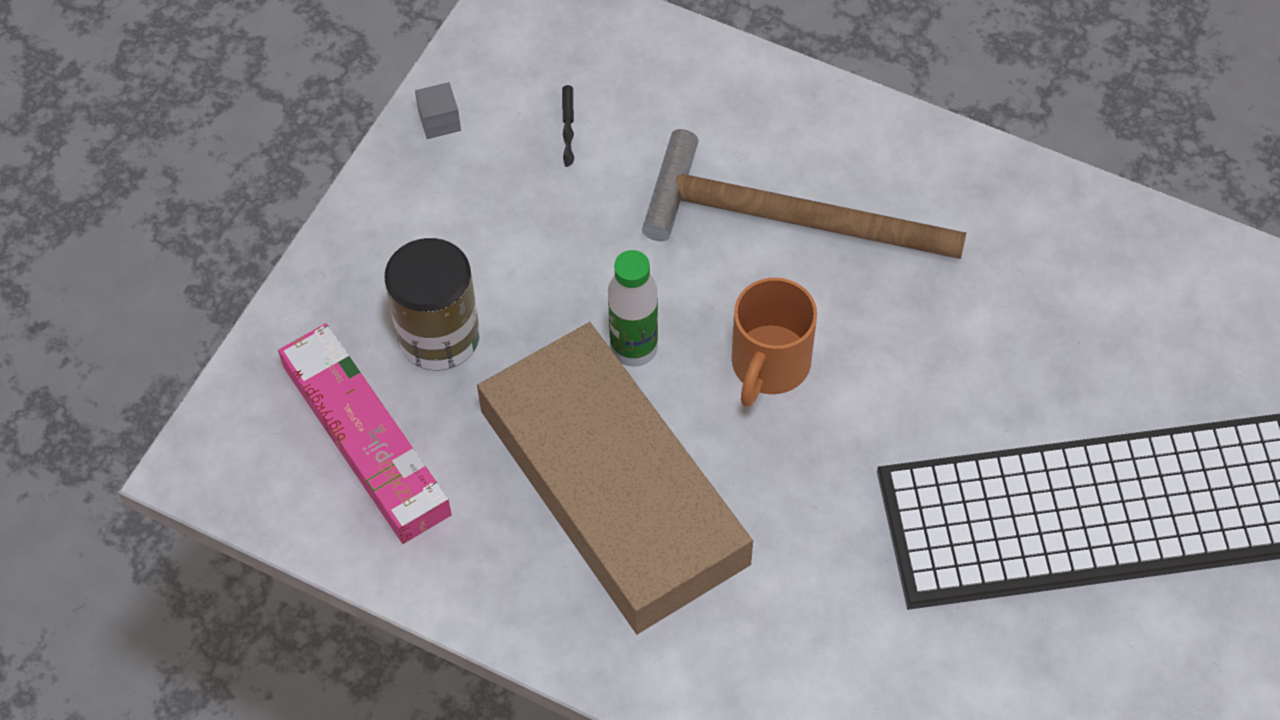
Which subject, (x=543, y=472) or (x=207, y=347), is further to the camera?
(x=207, y=347)

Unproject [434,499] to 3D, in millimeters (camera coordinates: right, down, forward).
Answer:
(-173, 117, 1760)

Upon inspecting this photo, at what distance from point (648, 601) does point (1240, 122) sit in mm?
1462

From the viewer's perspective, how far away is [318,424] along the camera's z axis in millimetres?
1835

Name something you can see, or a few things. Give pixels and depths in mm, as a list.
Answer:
- block [438, 110]: 1960 mm

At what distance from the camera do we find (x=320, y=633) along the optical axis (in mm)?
2455

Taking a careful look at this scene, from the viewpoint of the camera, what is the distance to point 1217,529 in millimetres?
1759

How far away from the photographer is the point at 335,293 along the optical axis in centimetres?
190.2

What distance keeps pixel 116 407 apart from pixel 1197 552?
1415mm

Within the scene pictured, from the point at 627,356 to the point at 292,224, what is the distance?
101.3 centimetres

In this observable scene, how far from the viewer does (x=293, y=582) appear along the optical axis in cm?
177.9

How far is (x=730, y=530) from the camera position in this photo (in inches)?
67.87

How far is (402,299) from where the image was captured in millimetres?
1769

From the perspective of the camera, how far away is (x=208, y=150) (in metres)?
2.80

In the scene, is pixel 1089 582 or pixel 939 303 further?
pixel 939 303

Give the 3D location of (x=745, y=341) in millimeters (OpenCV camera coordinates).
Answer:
(90, -16, 1787)

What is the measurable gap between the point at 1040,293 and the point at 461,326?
52.5 cm

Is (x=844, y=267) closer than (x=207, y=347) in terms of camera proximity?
Yes
